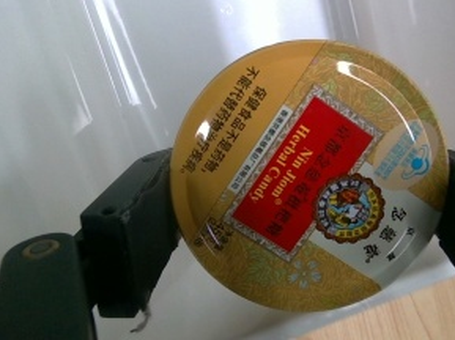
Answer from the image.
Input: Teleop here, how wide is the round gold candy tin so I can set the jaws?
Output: 6.6 centimetres
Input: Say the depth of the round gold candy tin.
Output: 8.0 centimetres
